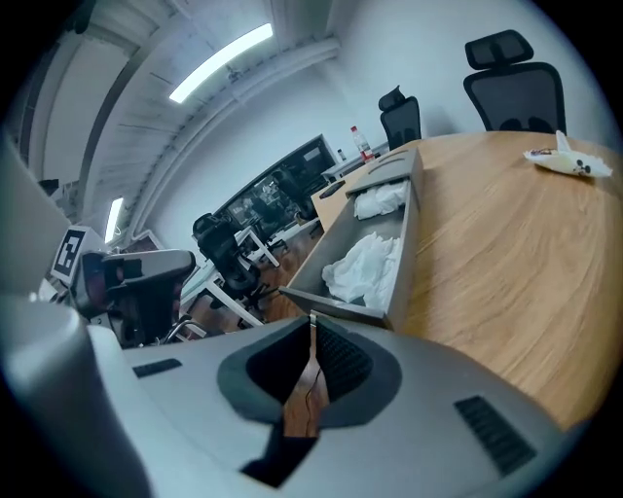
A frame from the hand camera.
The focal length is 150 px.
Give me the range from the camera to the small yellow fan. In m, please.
can't see any small yellow fan
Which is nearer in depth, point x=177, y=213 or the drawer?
drawer
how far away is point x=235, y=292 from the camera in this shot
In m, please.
1.21
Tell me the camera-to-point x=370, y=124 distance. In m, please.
1.98
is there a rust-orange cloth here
no
